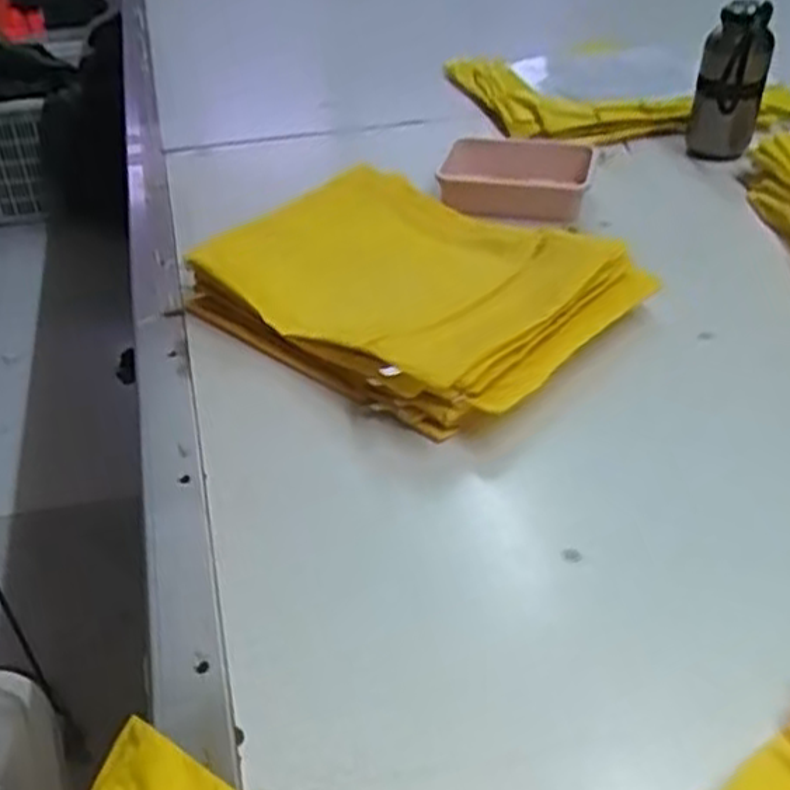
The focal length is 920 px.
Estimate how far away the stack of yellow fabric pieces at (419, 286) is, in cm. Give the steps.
Edges: (200, 243), (577, 354)
Actual size ≈ 38.1 cm
Size in the image = √((577 − 200)² + (354 − 243)²) = 393 px
Depth = focal length × actual size ÷ size in the image = 920 × 38.1 ÷ 393 = 89.2 cm
